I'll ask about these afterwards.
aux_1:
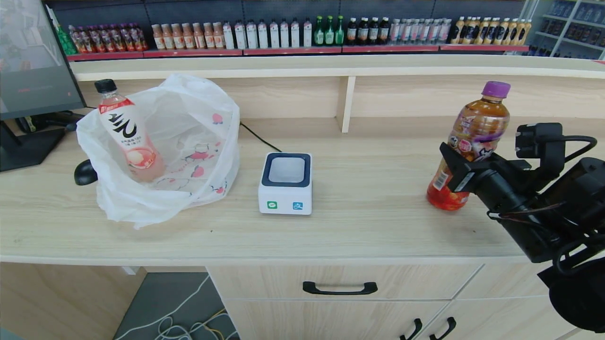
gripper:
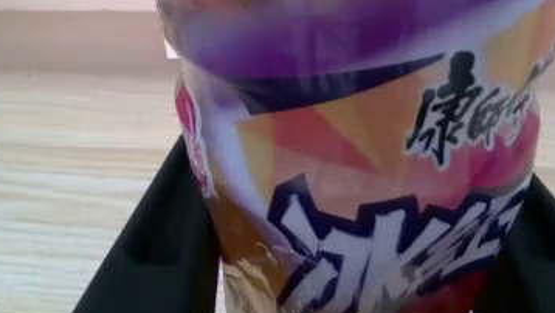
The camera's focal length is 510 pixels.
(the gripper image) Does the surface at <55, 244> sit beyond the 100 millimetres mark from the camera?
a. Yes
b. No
a. Yes
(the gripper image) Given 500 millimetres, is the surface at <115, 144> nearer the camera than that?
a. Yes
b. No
a. Yes
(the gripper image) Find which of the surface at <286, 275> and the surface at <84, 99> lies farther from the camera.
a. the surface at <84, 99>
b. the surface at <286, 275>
a. the surface at <84, 99>
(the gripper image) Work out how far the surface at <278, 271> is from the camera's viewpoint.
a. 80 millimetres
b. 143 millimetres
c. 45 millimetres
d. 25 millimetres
a. 80 millimetres
